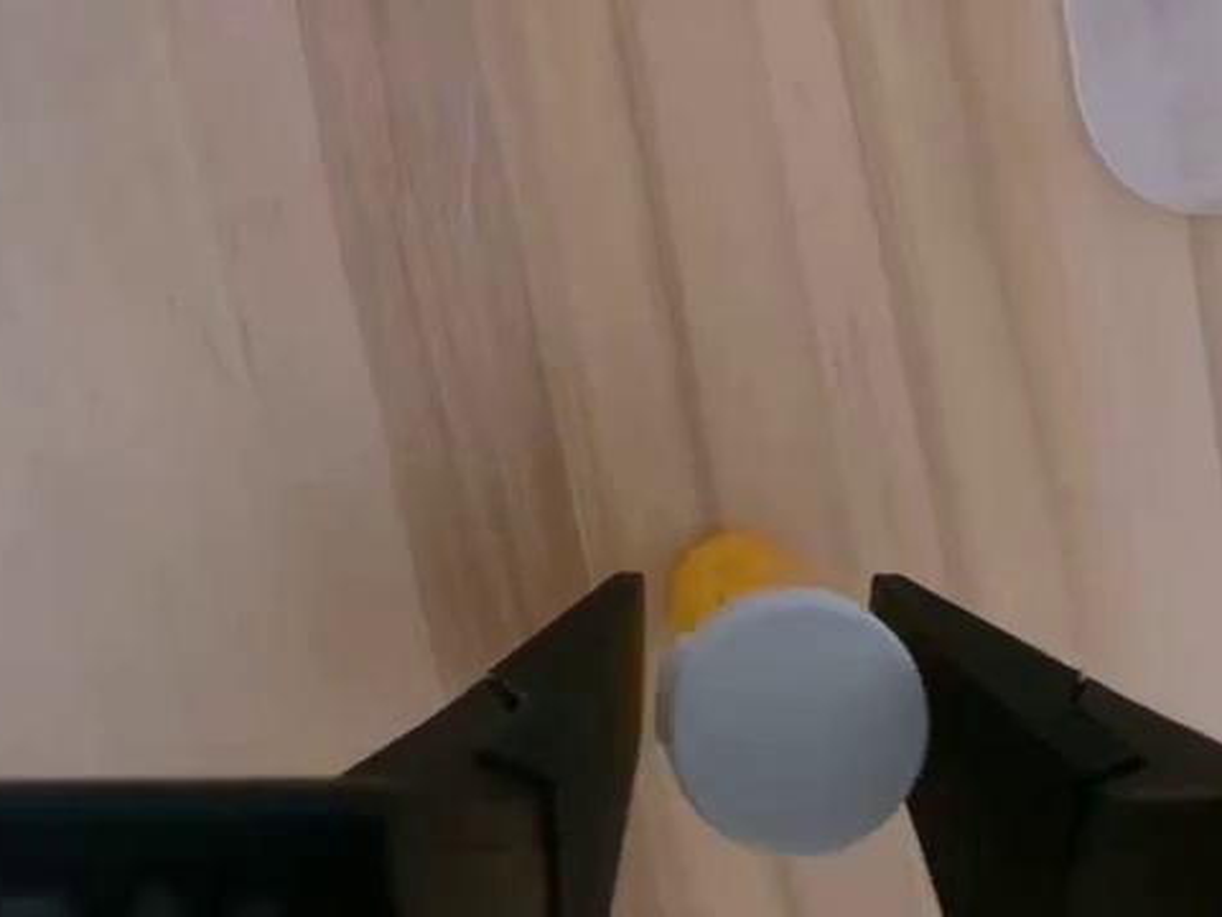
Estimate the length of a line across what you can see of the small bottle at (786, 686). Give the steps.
Actual span ~ 2.6 cm
Opposite edges: (696, 809), (851, 600)
Apparent span = sqrt((851 - 696)**2 + (809 - 600)**2) = 260 px
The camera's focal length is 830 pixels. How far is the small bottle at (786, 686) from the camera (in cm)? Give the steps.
Depth = focal length * actual span / apparent span = 830 * 2.6 / 260 = 8.3 cm
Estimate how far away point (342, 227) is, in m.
0.134
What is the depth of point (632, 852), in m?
0.149
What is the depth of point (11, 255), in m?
0.130
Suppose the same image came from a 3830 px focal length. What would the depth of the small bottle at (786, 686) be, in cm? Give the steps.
Depth = focal length * actual span / apparent span = 3830 * 2.6 / 260 = 38.3 cm
